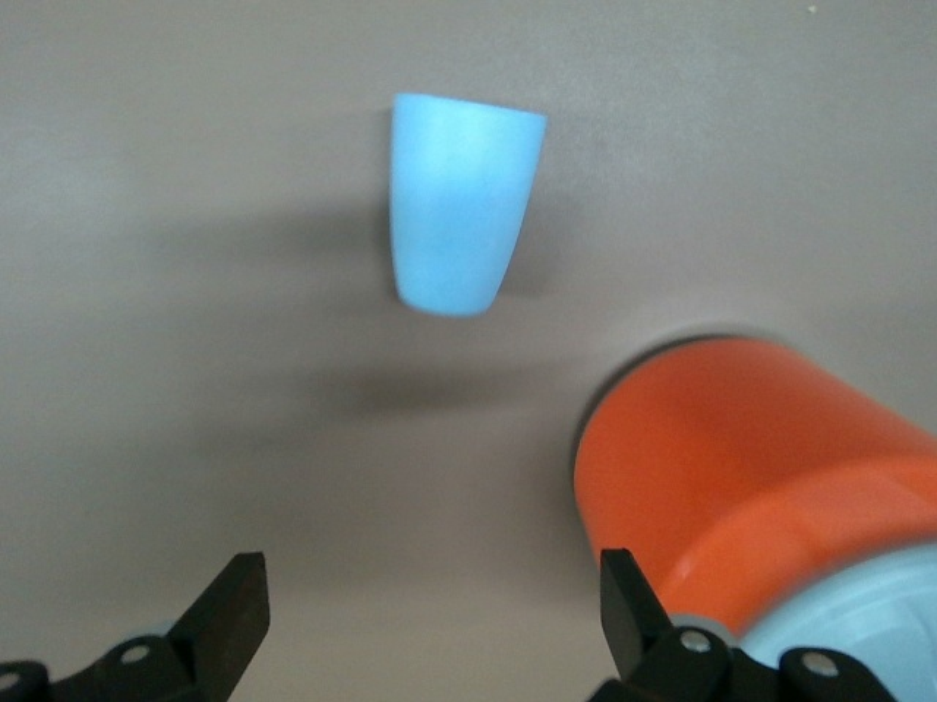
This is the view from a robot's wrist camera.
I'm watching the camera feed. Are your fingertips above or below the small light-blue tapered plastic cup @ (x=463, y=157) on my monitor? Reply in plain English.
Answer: The fingertips appear below the small light-blue tapered plastic cup @ (x=463, y=157) in the camera image.
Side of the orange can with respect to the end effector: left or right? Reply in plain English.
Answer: Right, as far as I can tell.
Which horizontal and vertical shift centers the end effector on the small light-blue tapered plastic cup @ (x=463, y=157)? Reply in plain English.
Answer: Approximately 0.008 m right and 0.142 m up.
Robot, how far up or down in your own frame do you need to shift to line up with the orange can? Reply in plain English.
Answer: Roughly 0.004 m up.
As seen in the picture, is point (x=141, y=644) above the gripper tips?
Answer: No.
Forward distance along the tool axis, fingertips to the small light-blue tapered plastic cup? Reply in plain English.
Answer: 0.130 m.
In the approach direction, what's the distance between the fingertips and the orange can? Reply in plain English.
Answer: Estimated 0.059 m.
